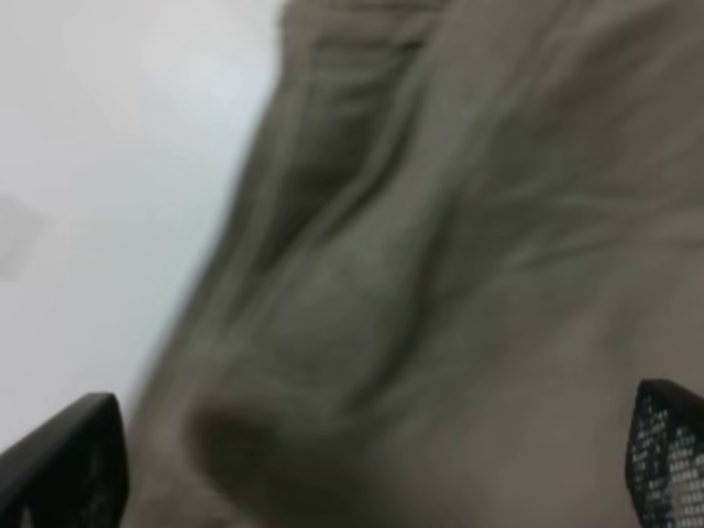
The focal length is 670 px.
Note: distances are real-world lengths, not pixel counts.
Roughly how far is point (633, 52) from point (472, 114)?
0.047 m

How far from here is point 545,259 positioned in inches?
7.98

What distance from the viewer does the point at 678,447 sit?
102 millimetres

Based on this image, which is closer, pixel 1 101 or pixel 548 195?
pixel 548 195

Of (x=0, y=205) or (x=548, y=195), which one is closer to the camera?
(x=548, y=195)

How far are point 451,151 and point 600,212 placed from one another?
0.047m

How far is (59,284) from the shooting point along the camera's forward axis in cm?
23.6

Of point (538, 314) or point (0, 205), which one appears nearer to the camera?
point (538, 314)

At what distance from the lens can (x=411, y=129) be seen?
208mm

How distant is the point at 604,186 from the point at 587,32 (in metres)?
0.044

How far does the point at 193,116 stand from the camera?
0.729 feet

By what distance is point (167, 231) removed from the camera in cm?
22.6

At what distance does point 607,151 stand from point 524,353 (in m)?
0.065

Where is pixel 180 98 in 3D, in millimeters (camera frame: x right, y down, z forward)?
(-57, -55, 223)

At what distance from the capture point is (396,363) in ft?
0.678

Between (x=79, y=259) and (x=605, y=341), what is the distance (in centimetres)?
17.4

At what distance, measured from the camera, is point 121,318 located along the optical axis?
23.1cm

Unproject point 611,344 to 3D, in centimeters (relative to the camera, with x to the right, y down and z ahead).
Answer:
(7.6, 2.4, 19.9)

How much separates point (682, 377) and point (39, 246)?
21.3 centimetres

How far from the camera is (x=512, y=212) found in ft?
0.666

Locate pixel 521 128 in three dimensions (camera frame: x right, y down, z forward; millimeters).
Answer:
(50, -41, 200)
